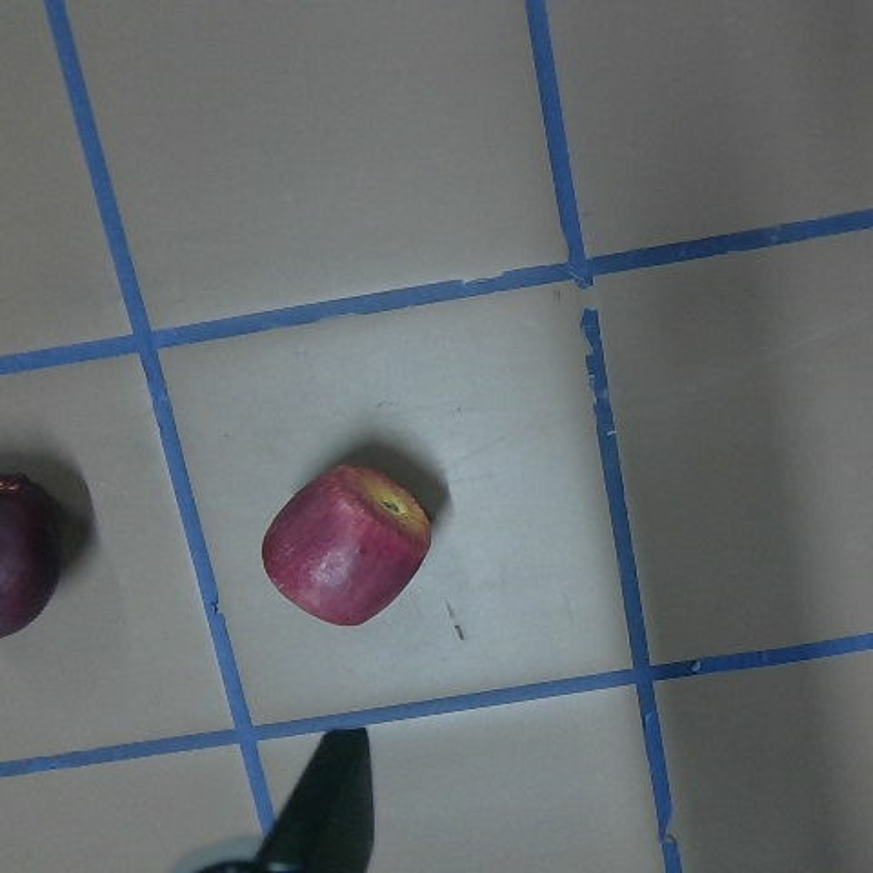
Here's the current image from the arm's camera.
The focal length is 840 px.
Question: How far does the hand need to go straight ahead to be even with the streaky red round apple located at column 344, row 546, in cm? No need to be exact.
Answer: 27 cm

